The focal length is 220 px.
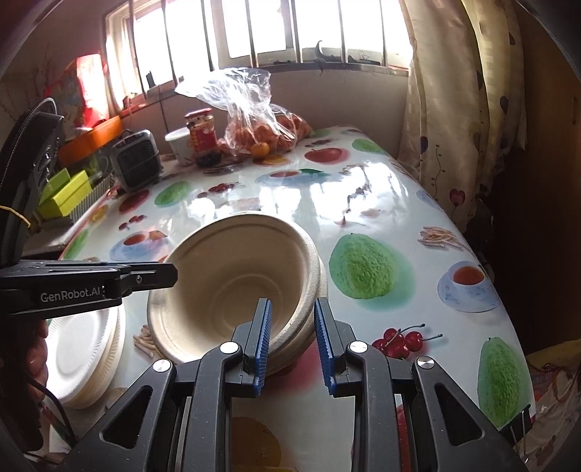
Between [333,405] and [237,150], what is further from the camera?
[237,150]

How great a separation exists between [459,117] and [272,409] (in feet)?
1.949

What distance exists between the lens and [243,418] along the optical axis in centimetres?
12.8

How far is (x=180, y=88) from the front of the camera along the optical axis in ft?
1.342

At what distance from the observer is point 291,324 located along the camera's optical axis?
0.109 metres

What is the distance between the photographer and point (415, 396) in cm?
5.5

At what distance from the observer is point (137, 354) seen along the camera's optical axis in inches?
6.55

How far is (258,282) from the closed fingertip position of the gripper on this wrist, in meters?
0.061

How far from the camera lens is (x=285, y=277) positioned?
16.9cm

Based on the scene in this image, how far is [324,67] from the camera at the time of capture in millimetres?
514

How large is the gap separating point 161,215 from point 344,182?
318 millimetres

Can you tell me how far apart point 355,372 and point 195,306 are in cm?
14.2

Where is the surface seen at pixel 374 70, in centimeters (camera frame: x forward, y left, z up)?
(50.8, -27.0, 56.0)

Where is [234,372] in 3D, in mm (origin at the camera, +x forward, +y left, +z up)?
(70, 20, -46)

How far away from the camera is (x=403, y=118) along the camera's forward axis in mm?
593

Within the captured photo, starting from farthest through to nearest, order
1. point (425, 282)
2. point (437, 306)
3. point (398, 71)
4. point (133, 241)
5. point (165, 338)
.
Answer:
point (398, 71)
point (133, 241)
point (425, 282)
point (437, 306)
point (165, 338)

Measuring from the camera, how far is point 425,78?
1.087ft

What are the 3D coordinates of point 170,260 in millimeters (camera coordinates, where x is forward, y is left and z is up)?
(166, 98, -12)

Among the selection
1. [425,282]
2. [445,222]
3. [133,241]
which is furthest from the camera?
[133,241]

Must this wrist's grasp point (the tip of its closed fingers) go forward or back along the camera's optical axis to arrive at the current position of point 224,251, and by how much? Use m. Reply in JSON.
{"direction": "forward", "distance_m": 0.059}

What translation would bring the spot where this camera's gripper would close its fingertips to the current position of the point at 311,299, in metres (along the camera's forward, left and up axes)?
(-0.012, -0.010, 0.008)

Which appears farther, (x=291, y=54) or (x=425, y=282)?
(x=291, y=54)

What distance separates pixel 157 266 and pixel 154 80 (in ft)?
2.705

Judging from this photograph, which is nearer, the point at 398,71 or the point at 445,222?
the point at 445,222

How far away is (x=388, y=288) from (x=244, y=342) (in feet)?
0.536

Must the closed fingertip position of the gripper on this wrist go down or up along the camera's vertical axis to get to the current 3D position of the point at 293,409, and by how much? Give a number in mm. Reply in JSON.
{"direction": "down", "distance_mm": 83}

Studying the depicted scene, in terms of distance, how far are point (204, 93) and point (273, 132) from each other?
21.9 centimetres
